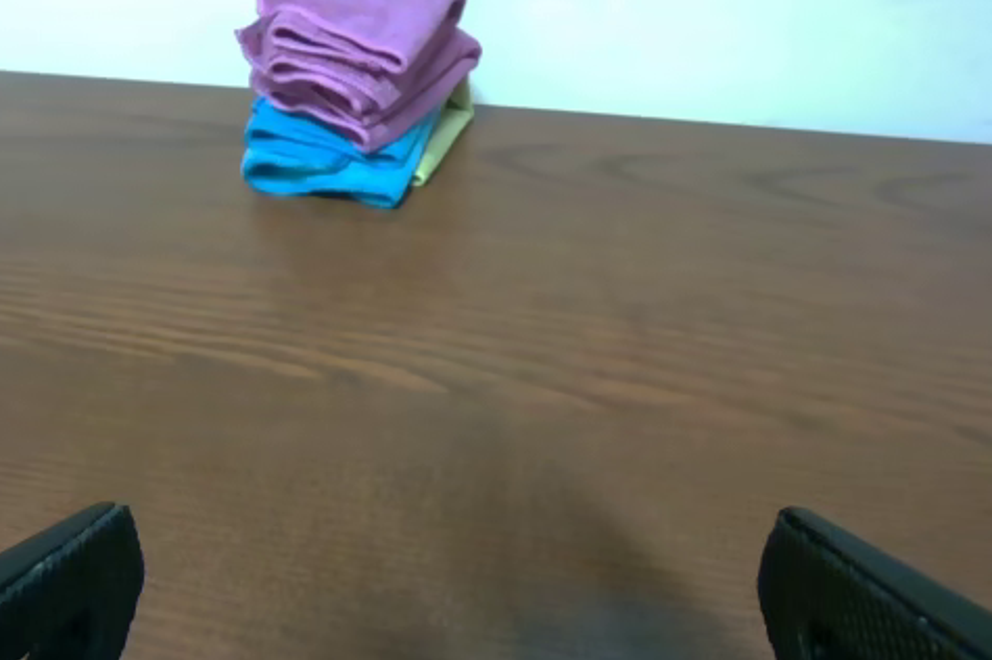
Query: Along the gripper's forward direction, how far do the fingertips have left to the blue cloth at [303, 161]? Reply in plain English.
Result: 376mm.
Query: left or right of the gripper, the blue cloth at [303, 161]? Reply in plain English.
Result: left
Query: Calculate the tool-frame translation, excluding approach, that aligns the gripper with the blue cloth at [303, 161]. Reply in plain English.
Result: The gripper should go 95mm to the left and 43mm down.
